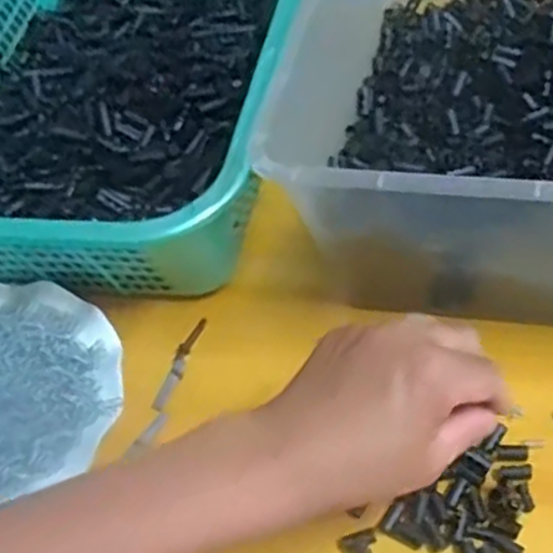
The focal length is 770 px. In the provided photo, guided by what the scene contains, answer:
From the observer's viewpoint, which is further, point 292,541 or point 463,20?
point 463,20

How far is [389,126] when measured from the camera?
21.58 inches

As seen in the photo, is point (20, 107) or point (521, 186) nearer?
point (521, 186)

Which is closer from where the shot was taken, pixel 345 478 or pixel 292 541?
pixel 345 478

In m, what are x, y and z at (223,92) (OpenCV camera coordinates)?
(-0.033, -0.129, 0.601)

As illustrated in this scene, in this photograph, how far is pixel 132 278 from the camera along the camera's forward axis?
0.53 meters

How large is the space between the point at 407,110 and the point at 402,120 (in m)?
0.01

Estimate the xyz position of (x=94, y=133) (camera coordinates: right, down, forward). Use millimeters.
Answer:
(-122, -95, 598)

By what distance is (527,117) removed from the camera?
0.53 m

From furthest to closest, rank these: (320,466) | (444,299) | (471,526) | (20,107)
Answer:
1. (20,107)
2. (444,299)
3. (471,526)
4. (320,466)

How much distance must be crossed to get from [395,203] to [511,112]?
166 millimetres

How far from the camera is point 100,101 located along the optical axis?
24.51 inches

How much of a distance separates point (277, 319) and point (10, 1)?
39.0cm

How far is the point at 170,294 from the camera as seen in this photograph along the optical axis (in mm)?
545

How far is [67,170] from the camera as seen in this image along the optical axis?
22.97 inches

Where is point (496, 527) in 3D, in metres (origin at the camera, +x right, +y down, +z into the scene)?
(0.120, 0.137, 0.399)

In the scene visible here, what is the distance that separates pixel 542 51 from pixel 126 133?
0.30 m

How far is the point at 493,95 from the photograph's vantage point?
0.56 m

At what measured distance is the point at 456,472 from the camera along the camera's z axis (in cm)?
42.1

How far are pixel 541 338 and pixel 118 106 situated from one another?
34.8 cm

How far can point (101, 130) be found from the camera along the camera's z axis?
607 mm

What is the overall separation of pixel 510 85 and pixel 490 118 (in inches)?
1.02

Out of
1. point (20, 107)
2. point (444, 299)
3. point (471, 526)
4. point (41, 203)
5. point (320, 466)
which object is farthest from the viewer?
point (20, 107)
